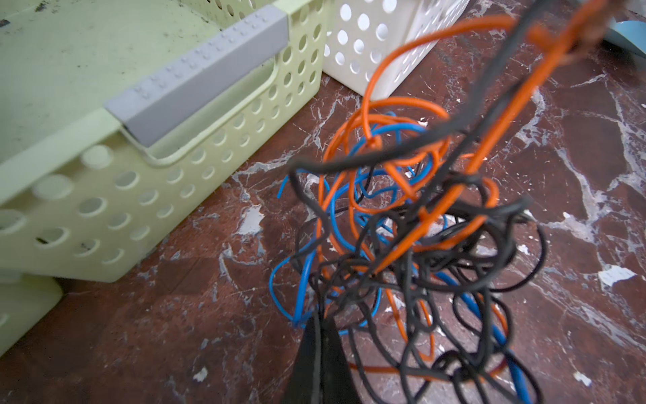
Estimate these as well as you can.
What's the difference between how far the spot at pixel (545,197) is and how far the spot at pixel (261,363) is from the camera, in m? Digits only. 0.057
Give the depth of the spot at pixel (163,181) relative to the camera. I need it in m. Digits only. 0.109
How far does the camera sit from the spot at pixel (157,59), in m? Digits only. 0.198
